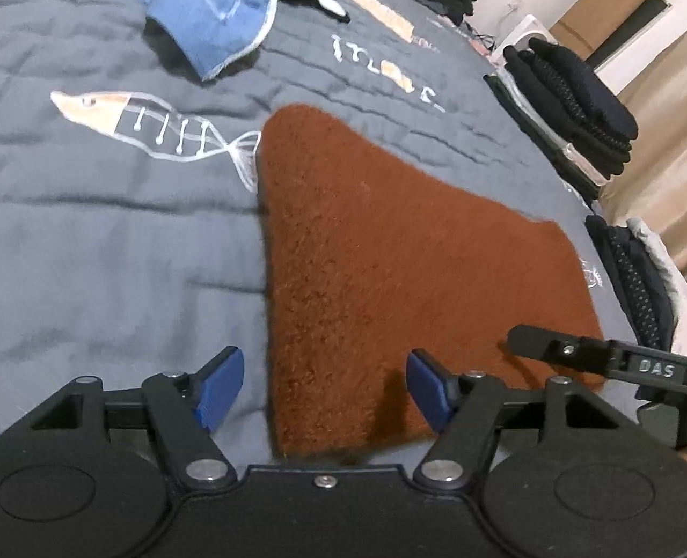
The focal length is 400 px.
3D distance between the grey quilt seen at (47,237) and the rust-brown fleece garment seen at (401,269): 17 cm
pixel (232,443) to the printed fish seen at (154,124) dist: 17 cm
pixel (423,118) ↔ pixel (586,53) distance: 184 cm
the grey quilt seen at (47,237)-the rust-brown fleece garment seen at (401,269) closer to camera: the grey quilt
depth at the printed fish seen at (154,124): 20 cm
pixel (232,443) depth (from camera): 14 cm
pixel (234,304) behind pixel (87,325) (depth): 5 cm
closest between pixel (586,53) and pixel (423,118): pixel (423,118)
